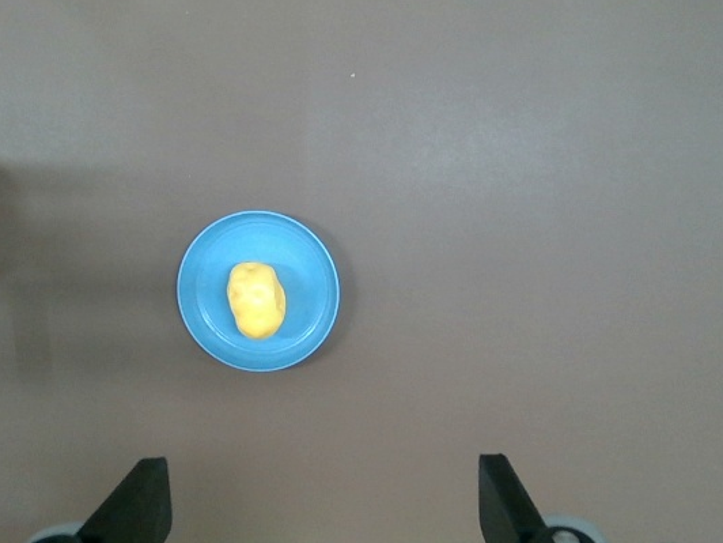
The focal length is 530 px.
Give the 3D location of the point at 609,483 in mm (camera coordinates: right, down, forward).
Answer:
(327, 279, 688)

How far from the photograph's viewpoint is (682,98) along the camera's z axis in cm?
62.1

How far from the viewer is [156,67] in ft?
2.068

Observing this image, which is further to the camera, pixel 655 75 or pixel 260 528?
pixel 260 528

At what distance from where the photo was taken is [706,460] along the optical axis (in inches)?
26.81

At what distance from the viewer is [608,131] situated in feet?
2.062

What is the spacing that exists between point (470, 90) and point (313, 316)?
33.3cm

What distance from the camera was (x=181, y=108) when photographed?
0.636 metres

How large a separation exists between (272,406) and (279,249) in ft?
0.674

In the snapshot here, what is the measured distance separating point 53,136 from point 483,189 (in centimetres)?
53.3

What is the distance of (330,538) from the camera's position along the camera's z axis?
2.320 feet

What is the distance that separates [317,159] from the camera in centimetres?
64.1

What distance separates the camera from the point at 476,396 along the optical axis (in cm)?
67.6

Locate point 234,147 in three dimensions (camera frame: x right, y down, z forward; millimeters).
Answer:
(-155, -151, 641)

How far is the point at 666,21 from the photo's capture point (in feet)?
2.002

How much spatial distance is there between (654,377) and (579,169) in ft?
0.928

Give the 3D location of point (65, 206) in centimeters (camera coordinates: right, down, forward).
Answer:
(-37.2, -8.2, 65.5)

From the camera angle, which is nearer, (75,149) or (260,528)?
(75,149)

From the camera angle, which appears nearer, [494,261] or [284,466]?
[494,261]

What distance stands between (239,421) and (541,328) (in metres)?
0.407

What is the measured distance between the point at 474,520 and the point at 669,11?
674 millimetres
